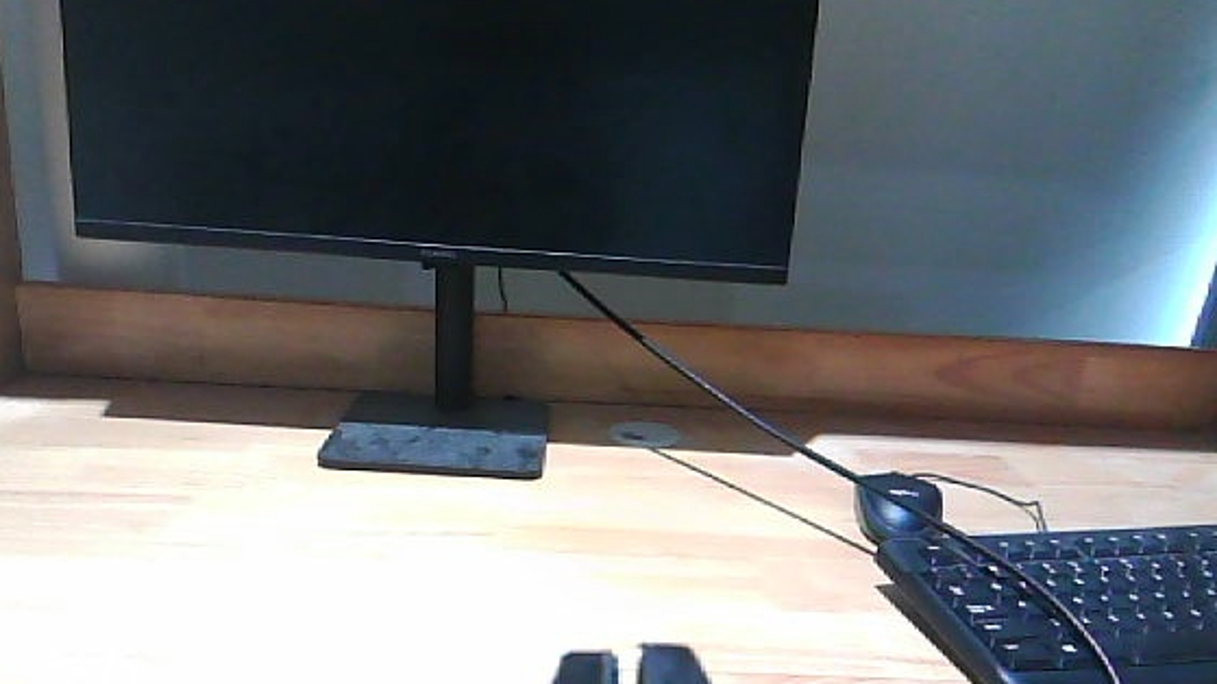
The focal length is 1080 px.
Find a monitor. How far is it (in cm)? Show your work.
Location: (440, 112)
Edge pixels: (75, 224), (793, 224)
Size in pixels = 793 - 75 = 718 px
Actual size ≈ 55.3 cm
Depth = focal length * actual size / size in pixels = 1080 * 55.3 / 718 = 83.2 cm
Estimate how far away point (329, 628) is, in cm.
62.2
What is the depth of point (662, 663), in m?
0.114
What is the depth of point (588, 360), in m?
1.056
